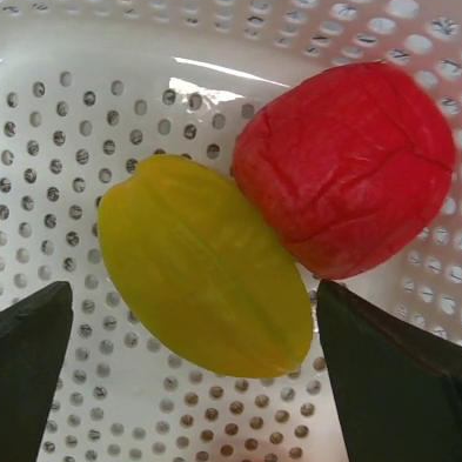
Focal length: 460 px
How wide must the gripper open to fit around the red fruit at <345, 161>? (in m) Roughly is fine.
My estimate is 0.06 m.
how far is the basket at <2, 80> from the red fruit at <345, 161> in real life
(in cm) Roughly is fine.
Approximately 14 cm.
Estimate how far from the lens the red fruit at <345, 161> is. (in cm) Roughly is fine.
Roughly 12 cm from the viewpoint.
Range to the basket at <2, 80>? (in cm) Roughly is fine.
That's 19 cm.
